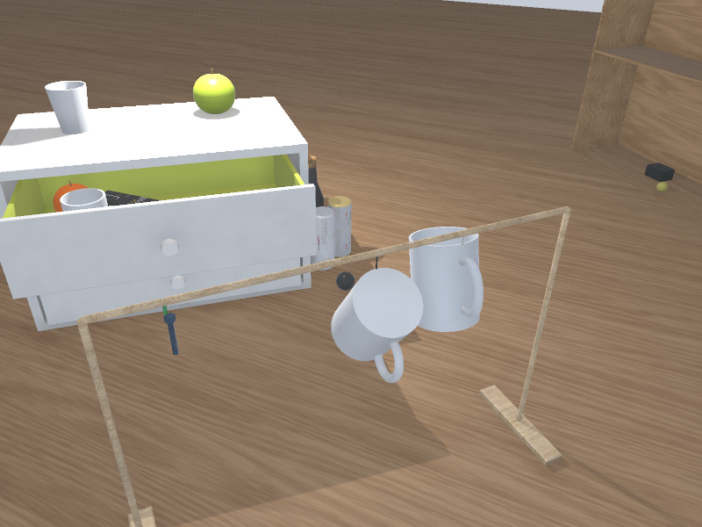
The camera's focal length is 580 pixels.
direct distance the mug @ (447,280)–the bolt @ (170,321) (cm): 31.2
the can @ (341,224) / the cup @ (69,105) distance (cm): 57.3
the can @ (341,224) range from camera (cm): 128.0
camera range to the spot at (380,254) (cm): 61.3
